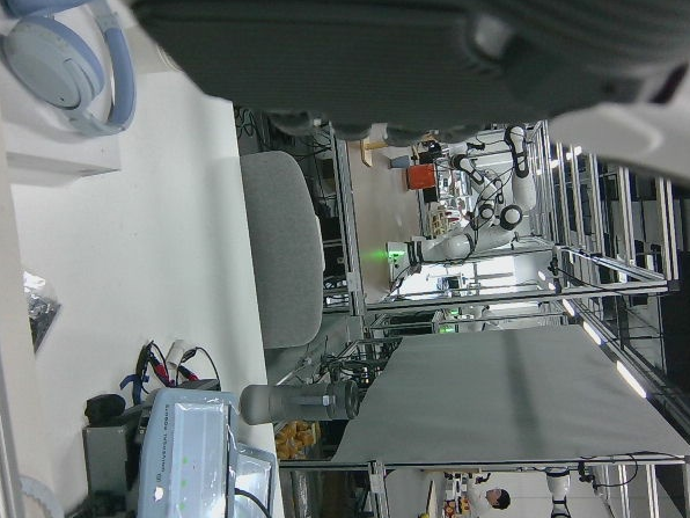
far object point 613,4 vs point 669,165: point 669,165
more distant: point 574,1 or point 212,136: point 212,136
point 669,165 → point 613,4 length: 5.3 cm
spatial distance point 411,95 to point 592,42: 3.1 cm
